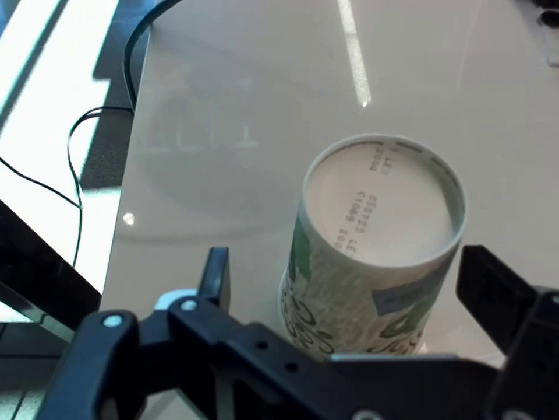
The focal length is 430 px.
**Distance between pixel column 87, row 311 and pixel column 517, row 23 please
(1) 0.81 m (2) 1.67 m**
1

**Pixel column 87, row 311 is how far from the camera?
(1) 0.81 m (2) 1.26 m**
1

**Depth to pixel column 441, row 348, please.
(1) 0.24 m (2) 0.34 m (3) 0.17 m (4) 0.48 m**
1

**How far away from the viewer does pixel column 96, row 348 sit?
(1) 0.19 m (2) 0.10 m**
2

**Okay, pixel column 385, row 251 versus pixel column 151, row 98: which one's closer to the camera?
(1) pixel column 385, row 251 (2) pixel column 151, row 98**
1

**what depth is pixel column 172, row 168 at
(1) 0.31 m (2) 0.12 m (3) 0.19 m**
1

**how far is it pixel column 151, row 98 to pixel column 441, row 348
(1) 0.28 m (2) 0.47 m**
1

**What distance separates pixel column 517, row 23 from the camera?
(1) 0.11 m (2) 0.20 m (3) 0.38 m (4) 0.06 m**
3

